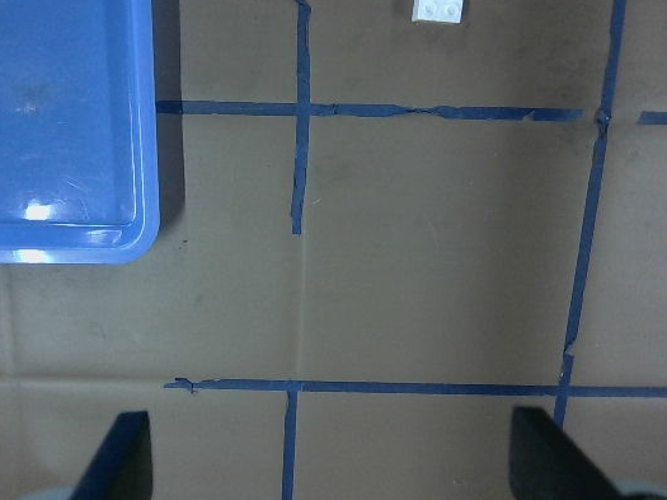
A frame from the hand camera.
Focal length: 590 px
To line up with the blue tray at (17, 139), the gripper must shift left.
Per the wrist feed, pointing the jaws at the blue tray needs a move up.
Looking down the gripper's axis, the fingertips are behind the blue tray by 322mm.
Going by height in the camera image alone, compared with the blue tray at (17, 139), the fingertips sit lower.
